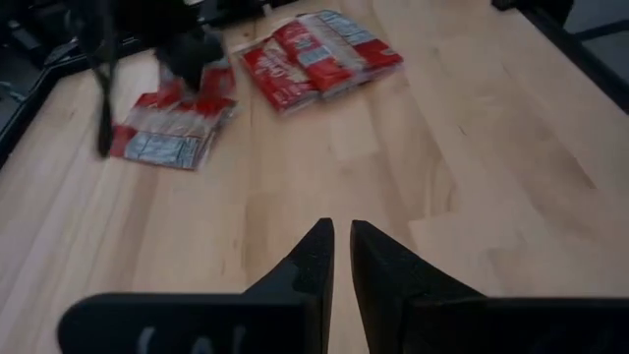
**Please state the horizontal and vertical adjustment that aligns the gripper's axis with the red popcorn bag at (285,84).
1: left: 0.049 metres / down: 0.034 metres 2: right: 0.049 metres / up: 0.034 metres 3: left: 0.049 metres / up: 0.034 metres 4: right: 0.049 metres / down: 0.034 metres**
3: left: 0.049 metres / up: 0.034 metres

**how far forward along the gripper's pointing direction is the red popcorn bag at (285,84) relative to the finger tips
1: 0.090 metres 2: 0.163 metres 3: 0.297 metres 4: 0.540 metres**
3: 0.297 metres

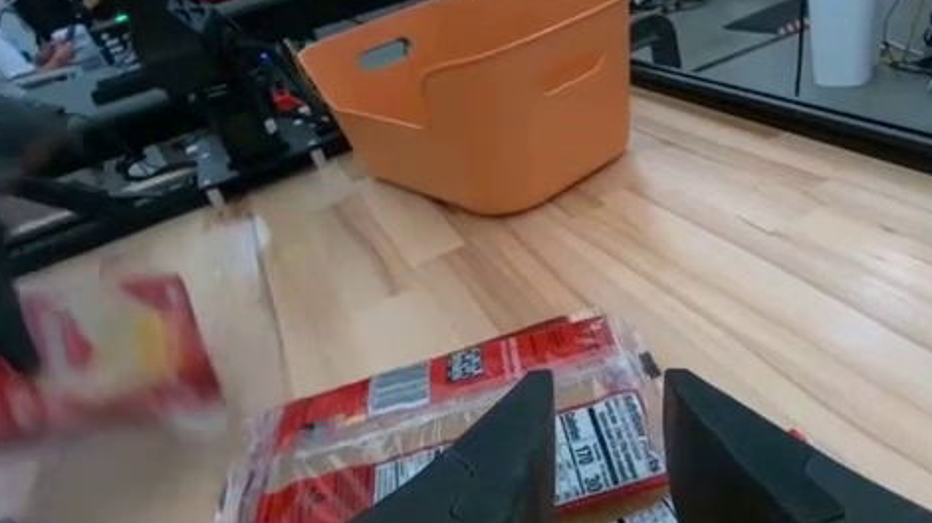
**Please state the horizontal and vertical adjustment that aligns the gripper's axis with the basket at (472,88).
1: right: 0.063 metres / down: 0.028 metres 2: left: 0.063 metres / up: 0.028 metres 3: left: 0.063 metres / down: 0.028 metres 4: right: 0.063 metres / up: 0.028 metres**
2: left: 0.063 metres / up: 0.028 metres

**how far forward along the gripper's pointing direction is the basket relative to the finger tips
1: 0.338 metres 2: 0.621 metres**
1: 0.338 metres

